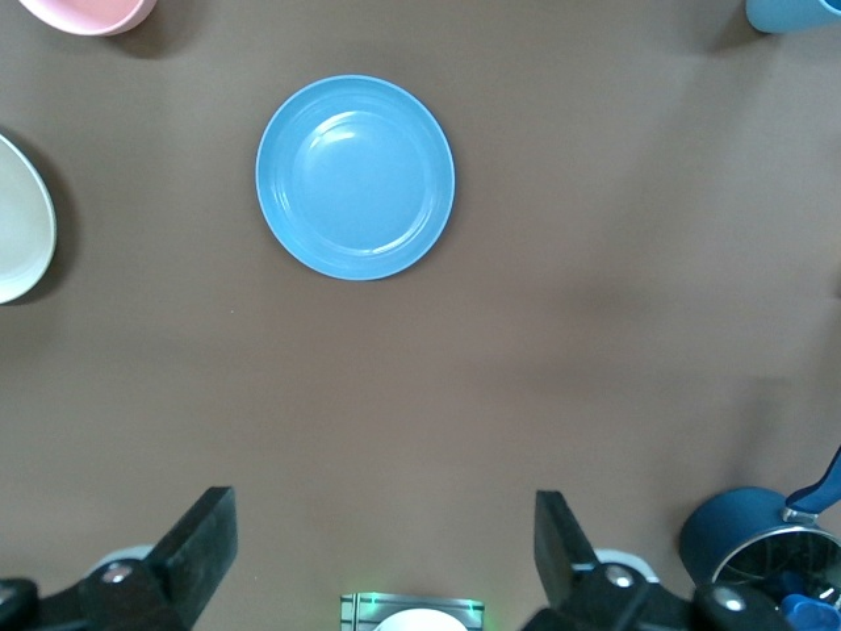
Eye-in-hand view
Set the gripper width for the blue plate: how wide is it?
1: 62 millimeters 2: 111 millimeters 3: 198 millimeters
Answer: 3
